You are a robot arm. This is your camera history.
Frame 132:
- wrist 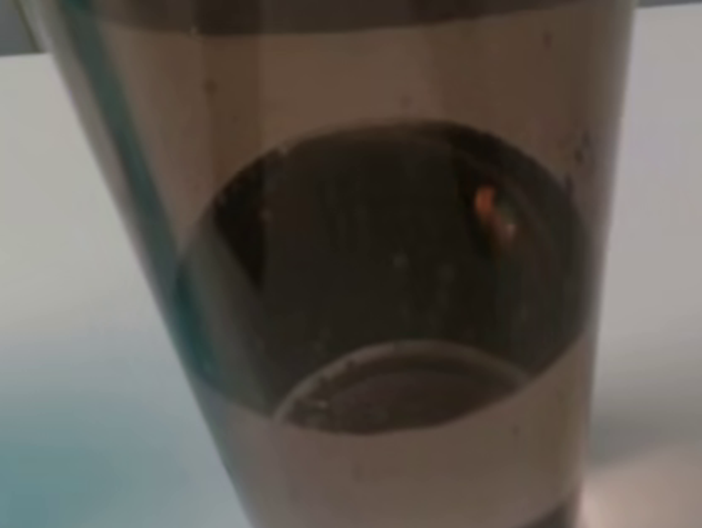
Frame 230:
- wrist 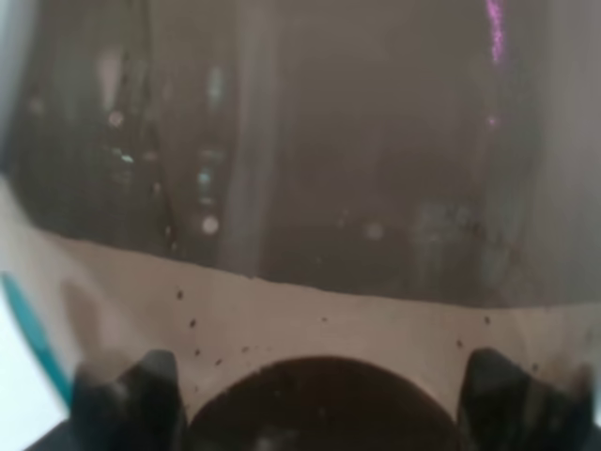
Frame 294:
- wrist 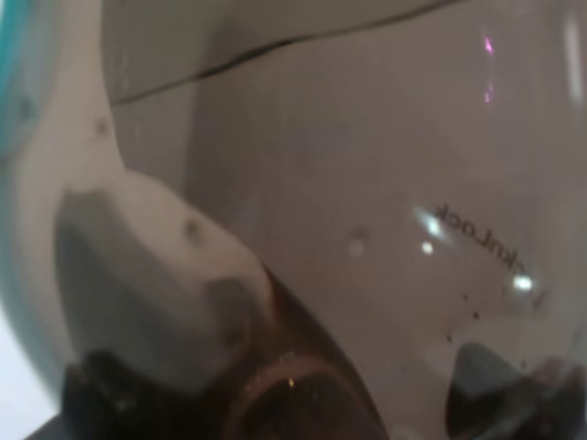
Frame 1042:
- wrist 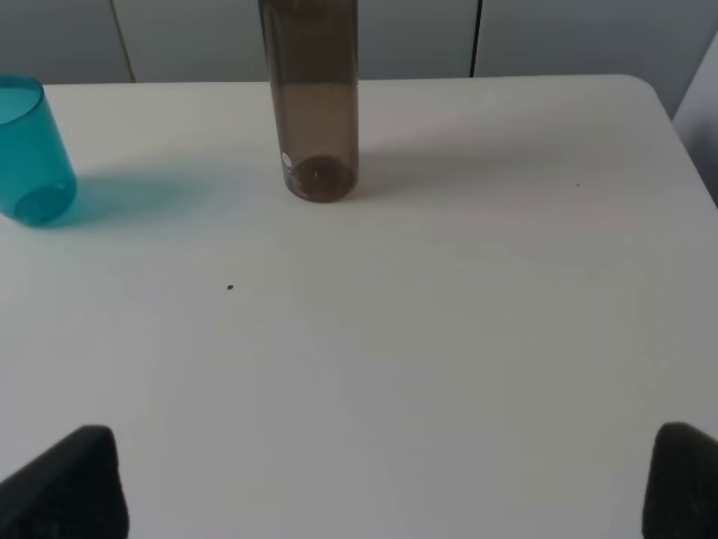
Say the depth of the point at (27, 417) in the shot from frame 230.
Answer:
27.1 centimeters
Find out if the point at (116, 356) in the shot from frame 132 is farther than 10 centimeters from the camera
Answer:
yes
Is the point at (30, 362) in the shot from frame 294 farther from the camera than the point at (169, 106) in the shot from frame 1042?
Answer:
no
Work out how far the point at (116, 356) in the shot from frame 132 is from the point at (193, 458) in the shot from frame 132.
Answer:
4.2 centimeters
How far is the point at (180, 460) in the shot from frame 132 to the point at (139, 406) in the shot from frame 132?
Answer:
2.1 centimeters
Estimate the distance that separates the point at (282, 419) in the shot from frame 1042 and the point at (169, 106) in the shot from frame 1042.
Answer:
33.7 centimeters
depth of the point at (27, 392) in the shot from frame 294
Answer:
21.5 centimeters
